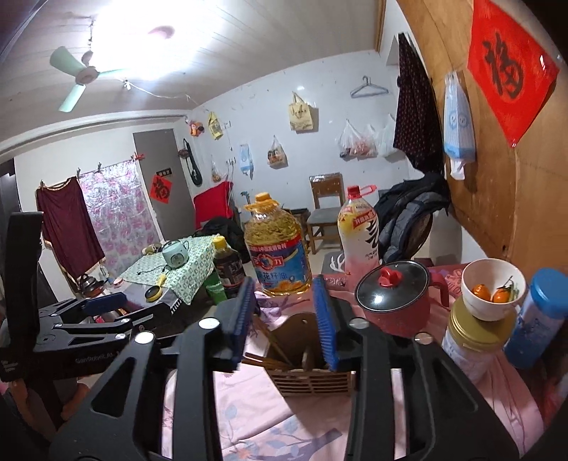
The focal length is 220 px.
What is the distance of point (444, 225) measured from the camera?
1.055m

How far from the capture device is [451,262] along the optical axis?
942mm

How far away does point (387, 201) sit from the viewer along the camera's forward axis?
3.262 feet

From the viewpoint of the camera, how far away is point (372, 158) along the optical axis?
2.204 meters

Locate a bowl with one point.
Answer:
(493, 287)

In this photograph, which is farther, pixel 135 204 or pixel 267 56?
pixel 135 204

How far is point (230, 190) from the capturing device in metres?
2.953

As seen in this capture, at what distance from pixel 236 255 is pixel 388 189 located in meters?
2.221

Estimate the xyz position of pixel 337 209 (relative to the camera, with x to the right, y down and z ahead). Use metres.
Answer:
(0.612, -0.203, 2.486)

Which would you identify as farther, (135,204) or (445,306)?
(135,204)

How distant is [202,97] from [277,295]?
9.013ft

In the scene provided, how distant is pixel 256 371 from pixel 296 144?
2.400 metres

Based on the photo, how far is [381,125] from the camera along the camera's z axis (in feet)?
6.606

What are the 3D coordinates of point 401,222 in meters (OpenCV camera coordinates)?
(0.532, -0.020, 0.898)

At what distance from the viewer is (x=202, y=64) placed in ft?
4.794

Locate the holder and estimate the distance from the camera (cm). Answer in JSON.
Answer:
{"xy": [312, 376], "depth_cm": 30.1}

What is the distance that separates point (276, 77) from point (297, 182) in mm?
1347

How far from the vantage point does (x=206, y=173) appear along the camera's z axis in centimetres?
298.6

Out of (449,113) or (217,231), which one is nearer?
(449,113)
